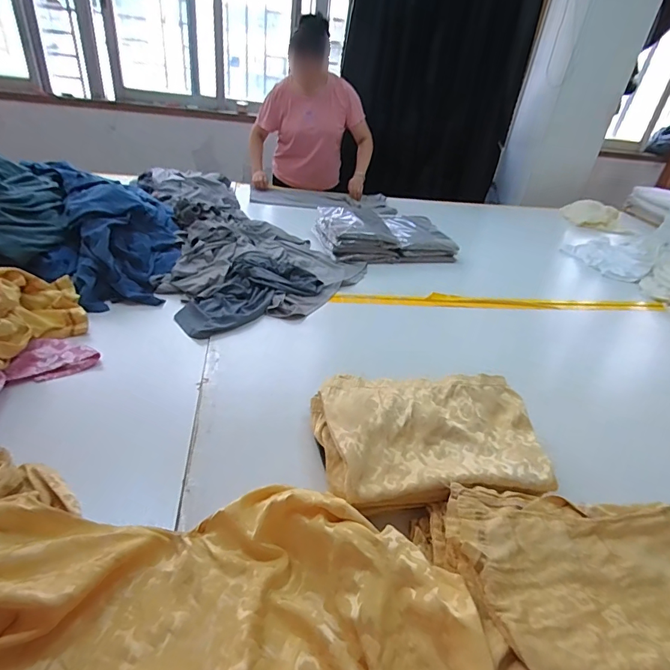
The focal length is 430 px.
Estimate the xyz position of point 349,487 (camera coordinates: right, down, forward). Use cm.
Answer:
(2.2, 24.2, 67.6)

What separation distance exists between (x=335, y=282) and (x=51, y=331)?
0.797m

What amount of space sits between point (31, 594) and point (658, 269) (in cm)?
210.8

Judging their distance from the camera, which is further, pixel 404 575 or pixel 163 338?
pixel 163 338

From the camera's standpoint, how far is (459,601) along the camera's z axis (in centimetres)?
54.1

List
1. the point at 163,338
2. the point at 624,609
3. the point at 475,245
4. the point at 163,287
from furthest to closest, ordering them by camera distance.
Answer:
the point at 475,245 → the point at 163,287 → the point at 163,338 → the point at 624,609

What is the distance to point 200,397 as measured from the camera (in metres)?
0.900

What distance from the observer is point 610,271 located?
69.07 inches

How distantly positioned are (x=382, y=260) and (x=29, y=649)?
4.620ft

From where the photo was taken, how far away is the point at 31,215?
1.211 m

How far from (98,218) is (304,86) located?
130.0cm

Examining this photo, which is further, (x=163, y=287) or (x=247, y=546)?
(x=163, y=287)

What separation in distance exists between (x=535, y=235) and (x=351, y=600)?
260.3 cm

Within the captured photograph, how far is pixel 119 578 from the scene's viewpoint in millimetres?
581

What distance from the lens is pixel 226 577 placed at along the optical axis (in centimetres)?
60.7

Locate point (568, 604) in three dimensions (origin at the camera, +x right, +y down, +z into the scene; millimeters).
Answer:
(292, 337, 532)

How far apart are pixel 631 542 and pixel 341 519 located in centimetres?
43.0

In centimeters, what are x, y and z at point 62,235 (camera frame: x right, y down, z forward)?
(-77.4, -28.3, 120.9)

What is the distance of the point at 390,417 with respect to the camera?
77.1 centimetres

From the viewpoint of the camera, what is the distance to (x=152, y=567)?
23.65 inches

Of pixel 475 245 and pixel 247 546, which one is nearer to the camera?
pixel 247 546

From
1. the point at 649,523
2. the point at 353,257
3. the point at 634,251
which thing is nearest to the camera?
the point at 649,523

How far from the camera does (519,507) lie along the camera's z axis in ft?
2.162
